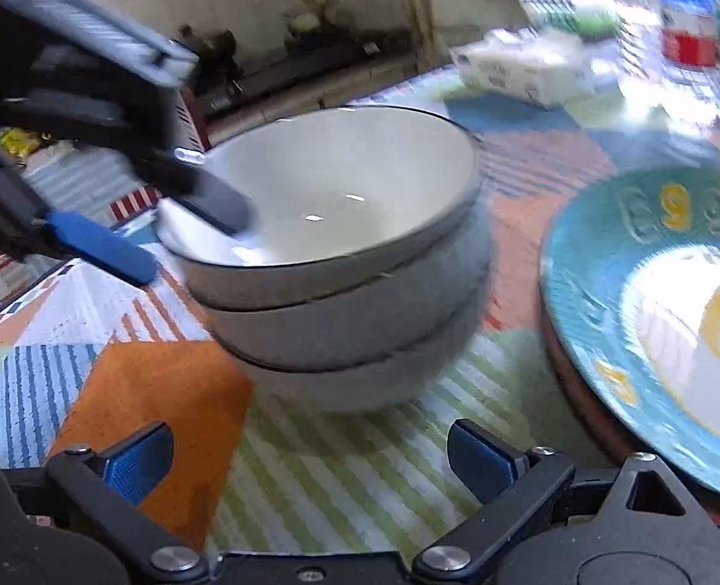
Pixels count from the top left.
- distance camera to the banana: No banana visible.
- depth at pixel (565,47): 40.9 cm.
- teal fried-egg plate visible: True.
